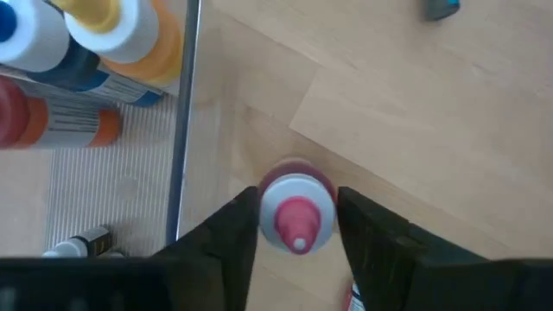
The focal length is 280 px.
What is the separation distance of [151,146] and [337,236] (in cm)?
14.1

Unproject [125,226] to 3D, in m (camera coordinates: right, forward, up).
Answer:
(-0.106, 0.197, -0.052)

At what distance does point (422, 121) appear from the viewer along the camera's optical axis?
0.179 meters

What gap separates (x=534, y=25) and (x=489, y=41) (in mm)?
27

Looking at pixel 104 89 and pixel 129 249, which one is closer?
pixel 104 89

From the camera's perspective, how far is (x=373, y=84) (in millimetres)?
181

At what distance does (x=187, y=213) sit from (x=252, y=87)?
0.320 feet

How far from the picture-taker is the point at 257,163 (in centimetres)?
18.8

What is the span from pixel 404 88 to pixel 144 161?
0.182m

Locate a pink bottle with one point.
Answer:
(297, 213)

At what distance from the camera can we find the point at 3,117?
0.114 metres

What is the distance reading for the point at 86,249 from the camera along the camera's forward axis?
0.170m

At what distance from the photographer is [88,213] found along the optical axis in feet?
0.652

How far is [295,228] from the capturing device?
81 millimetres

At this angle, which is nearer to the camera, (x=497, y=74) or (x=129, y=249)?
(x=497, y=74)

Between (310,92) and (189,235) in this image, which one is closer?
(189,235)

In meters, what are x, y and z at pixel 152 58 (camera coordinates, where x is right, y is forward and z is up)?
(-0.047, 0.105, 0.036)

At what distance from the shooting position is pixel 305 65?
0.184 meters
